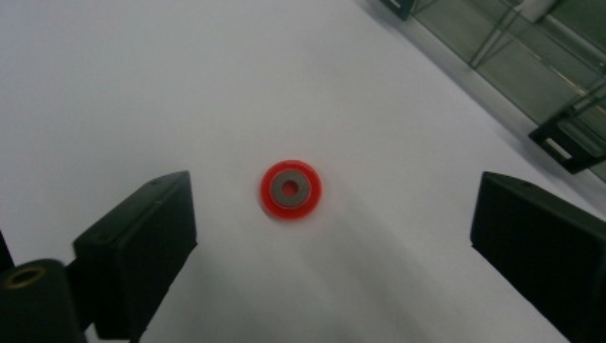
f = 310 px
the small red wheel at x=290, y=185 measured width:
2.8 centimeters
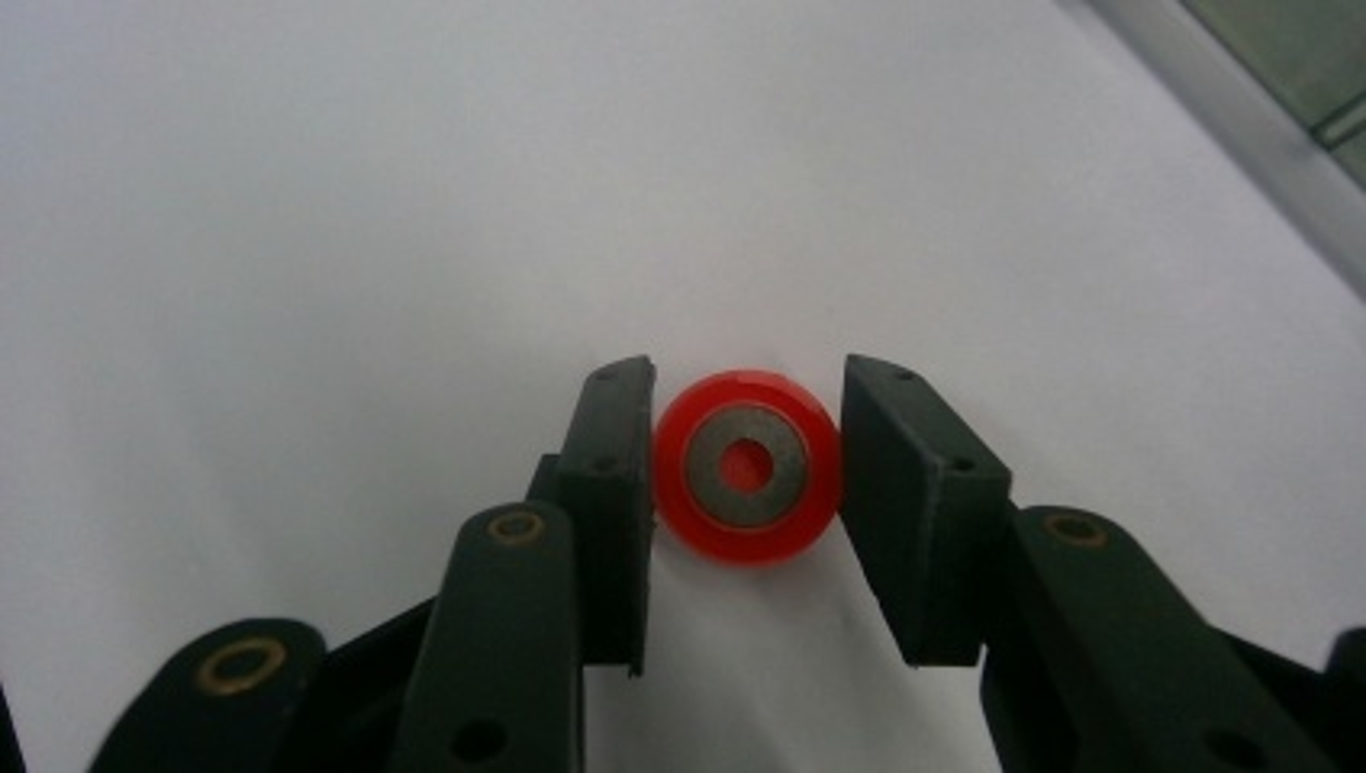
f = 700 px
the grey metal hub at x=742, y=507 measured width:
1.6 centimeters
